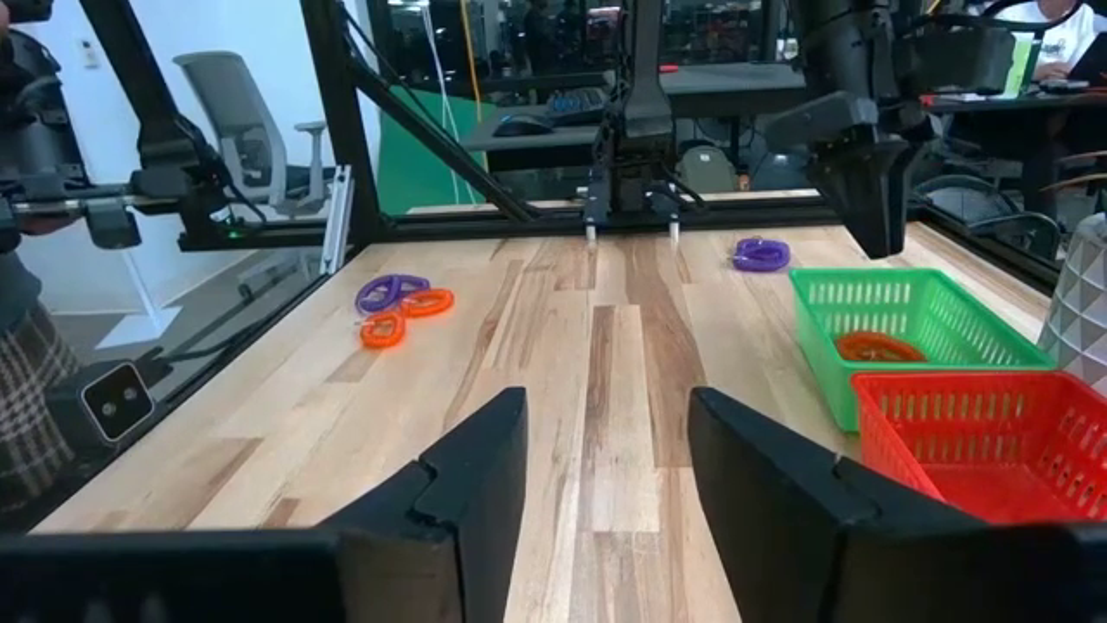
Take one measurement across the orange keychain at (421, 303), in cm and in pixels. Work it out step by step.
Real size ≈ 5.5 cm
Opposite edges: (399, 307), (454, 298)
Size in pixels = √((454 − 399)² + (307 − 298)²) = 56 px
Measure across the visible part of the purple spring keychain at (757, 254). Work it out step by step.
Real size ≈ 5.7 cm
Opposite edges: (735, 254), (789, 254)
Size in pixels = 789 − 735 = 54 px
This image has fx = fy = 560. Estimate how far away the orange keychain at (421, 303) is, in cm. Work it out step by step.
Distance from the camera = focal length × real size / size in pixels = 560 × 5.5 / 56 = 55.0 cm
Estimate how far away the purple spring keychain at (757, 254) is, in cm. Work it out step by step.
Distance from the camera = focal length × real size / size in pixels = 560 × 5.7 / 54 = 59.1 cm
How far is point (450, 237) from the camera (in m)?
0.769
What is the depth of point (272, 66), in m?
2.929
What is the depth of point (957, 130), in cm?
251.5
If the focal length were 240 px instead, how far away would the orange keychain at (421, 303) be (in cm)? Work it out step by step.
Distance from the camera = focal length × real size / size in pixels = 240 × 5.5 / 56 = 23.6 cm
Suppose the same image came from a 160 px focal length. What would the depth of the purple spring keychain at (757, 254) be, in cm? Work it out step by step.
Distance from the camera = focal length × real size / size in pixels = 160 × 5.7 / 54 = 16.9 cm
